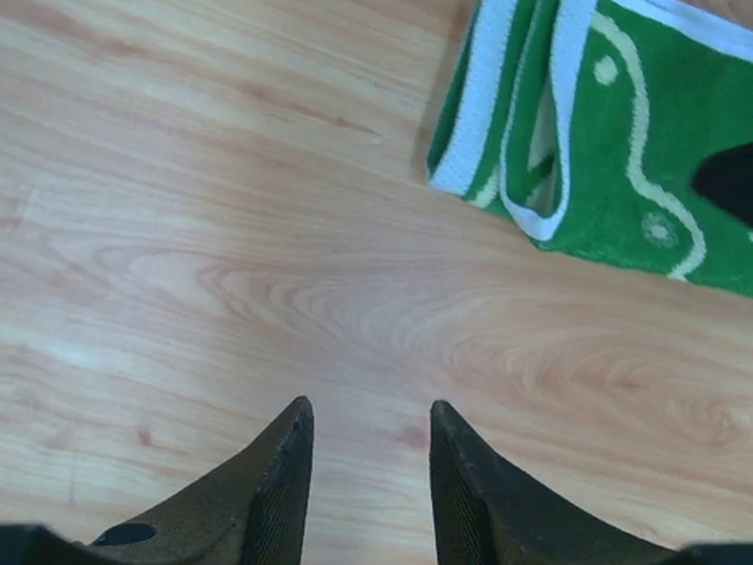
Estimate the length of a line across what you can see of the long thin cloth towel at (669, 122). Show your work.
Physical span ≈ 12.9 cm
Edge pixels: (618, 265), (708, 14)
Span in the image = sqrt((708 - 618)^2 + (265 - 14)^2) = 267 px
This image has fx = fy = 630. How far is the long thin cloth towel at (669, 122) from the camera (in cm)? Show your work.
Distance = focal length * physical span / span in the image = 630 * 12.9 / 267 = 30.4 cm
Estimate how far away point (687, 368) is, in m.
0.361
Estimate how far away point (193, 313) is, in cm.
28.3
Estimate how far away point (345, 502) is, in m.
0.326
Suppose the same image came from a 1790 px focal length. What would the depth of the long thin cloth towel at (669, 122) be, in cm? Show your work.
Distance = focal length * physical span / span in the image = 1790 * 12.9 / 267 = 86.5 cm
